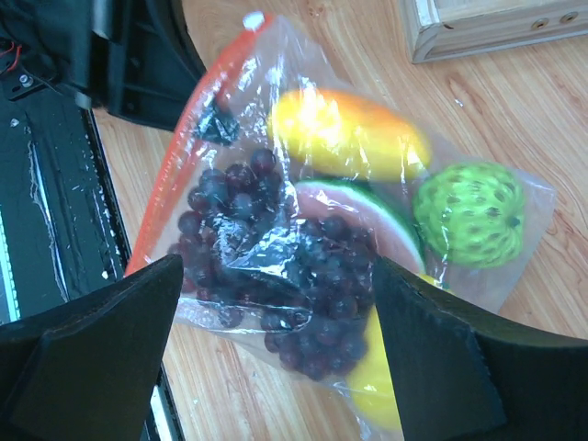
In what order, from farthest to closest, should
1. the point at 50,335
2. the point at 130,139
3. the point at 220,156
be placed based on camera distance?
the point at 130,139, the point at 220,156, the point at 50,335

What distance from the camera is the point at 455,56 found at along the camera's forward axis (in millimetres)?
347

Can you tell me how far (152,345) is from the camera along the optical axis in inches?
4.68

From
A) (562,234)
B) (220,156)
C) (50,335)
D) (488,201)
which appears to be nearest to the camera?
(50,335)

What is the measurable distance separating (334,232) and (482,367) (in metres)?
0.182

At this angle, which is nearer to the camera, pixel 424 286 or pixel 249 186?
pixel 424 286

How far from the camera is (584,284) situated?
289 mm

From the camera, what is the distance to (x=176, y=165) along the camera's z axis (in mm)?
254

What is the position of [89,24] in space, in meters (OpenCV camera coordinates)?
(-0.119, -0.115, 0.209)

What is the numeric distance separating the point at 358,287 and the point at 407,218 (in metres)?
0.062

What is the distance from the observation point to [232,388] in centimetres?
31.3

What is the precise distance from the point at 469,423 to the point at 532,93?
35.7 centimetres

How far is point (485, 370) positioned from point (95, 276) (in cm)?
37.6

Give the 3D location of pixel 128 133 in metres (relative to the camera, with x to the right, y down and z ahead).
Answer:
(-0.179, -0.093, 0.390)

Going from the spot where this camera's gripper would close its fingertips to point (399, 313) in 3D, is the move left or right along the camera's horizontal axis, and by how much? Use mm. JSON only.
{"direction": "right", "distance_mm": 41}

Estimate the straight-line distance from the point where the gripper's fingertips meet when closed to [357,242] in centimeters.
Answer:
11.0

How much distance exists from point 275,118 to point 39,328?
0.688 ft

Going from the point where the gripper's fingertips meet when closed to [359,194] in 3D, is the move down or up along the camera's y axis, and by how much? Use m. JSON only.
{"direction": "up", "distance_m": 0.036}

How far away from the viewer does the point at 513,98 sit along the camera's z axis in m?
0.332

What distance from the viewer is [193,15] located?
1.355ft

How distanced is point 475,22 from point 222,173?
25.5cm

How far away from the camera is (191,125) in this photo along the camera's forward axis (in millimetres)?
243

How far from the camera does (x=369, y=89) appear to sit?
0.357 m

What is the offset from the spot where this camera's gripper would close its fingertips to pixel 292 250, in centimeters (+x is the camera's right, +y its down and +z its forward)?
(0.7, 0.3, 9.8)

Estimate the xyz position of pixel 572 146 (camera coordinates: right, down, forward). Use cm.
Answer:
(25.0, -6.4, 31.4)

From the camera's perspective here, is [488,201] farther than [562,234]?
No

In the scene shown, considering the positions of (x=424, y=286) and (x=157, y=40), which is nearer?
(x=424, y=286)
